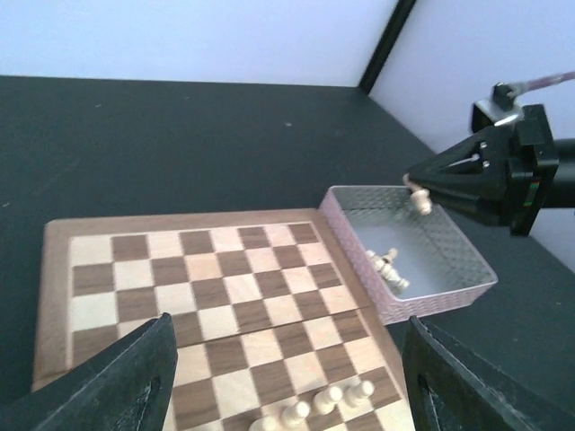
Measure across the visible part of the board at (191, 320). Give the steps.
Physical span ≈ 27.5 cm
Opposite edges: (39, 320), (366, 320)
Span in the image = 366 - 39 = 327 px
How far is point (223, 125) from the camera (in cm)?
55.5
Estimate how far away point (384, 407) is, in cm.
29.1
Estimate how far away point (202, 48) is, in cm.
62.2
